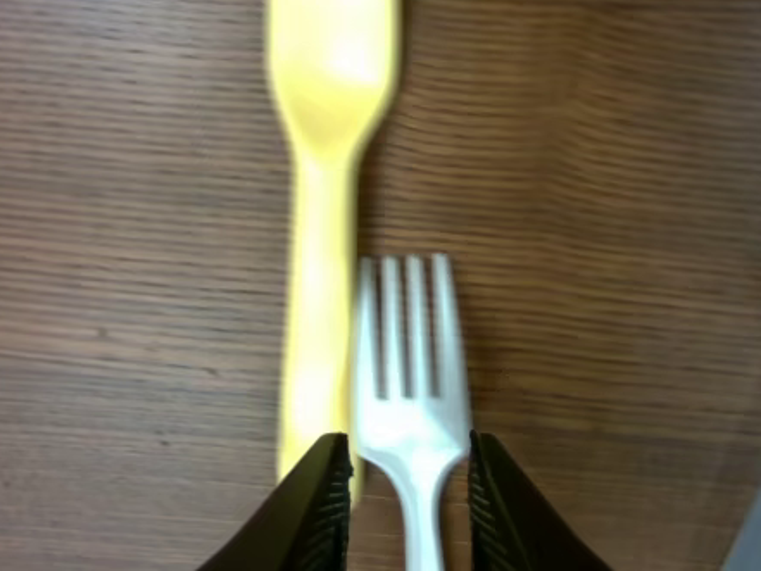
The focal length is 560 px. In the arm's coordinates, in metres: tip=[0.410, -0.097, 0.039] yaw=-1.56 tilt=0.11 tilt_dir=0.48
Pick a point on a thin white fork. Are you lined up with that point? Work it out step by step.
Thin white fork: pixel (409, 414)
Spot straight below the gripper: (418, 350)
Offset right in the image ≈ -0.002 m
Offset up in the image ≈ -0.014 m
Image right, in the arm's axes = (cos(yaw), sin(yaw)) = (cos(-1.56), sin(-1.56)) = (0.011, -1.000)
Image up, in the arm's axes = (-sin(yaw), cos(yaw)) = (1.000, 0.011)
Move = offset right × image right + offset up × image up = -0.002 × (0.011, -1.000) + (-0.014) × (1.000, 0.011) = (-0.014, 0.002) m
New position = tip + move = (0.410, -0.097) + (-0.014, 0.002) = (0.396, -0.095) m
Length of the move = √((-0.014)² + 0.002²) = 0.014 m
Lined up (within 0.02 m)? 0.014 < 0.02, so yes
